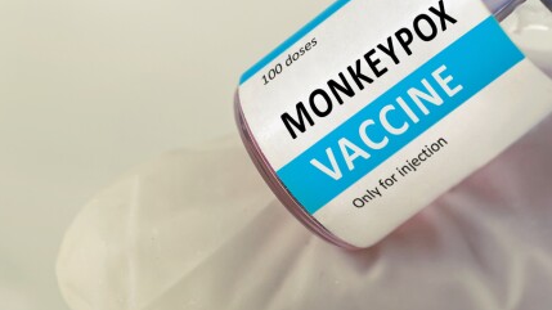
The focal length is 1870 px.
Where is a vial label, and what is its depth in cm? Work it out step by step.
Pixel: (393, 94)
Opposite edges: (282, 182), (493, 17)
Size in pixels = √((493 − 282)² + (182 − 17)²) = 268 px
Actual size ≈ 2.6 cm
Distance = focal length × actual size / size in pixels = 1870 × 2.6 / 268 = 18.1 cm
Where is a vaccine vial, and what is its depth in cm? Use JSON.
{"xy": [471, 35], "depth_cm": 17.3}
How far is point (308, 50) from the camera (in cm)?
18.2
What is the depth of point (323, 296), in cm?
19.3
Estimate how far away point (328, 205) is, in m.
0.183
